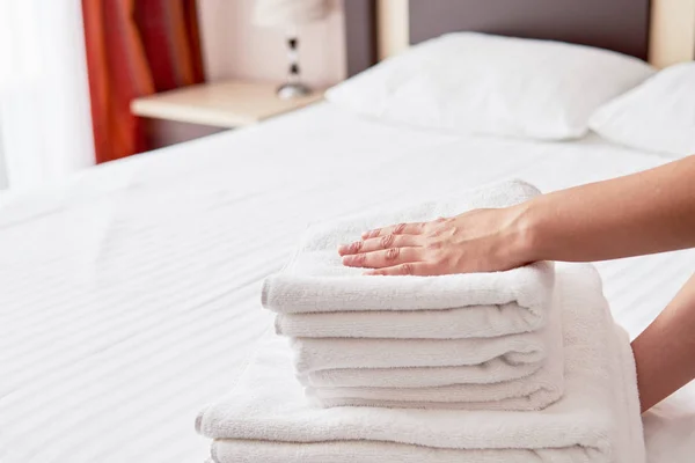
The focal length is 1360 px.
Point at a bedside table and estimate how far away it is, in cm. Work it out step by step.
Pixel: (219, 103)
Opposite edges: (131, 108), (321, 98)
Size in the image = sqrt((321 - 131)**2 + (108 - 98)**2) = 190 px
Actual size ~ 46.8 cm
Depth = focal length * actual size / size in the image = 1360 * 46.8 / 190 = 335.0 cm
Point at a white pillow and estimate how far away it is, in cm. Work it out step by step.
Pixel: (492, 86)
Opposite edges: (328, 90), (652, 72)
Size in the image = sqrt((652 - 328)**2 + (90 - 72)**2) = 324 px
Actual size ~ 64.3 cm
Depth = focal length * actual size / size in the image = 1360 * 64.3 / 324 = 269.9 cm
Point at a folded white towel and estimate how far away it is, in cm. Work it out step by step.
Pixel: (411, 292)
Opposite edges: (265, 280), (550, 278)
Size in the image = sqrt((550 - 265)**2 + (280 - 278)**2) = 285 px
Actual size ~ 27.4 cm
Depth = focal length * actual size / size in the image = 1360 * 27.4 / 285 = 130.8 cm
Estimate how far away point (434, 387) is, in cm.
131.7
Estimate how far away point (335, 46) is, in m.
3.478
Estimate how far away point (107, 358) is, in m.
1.655
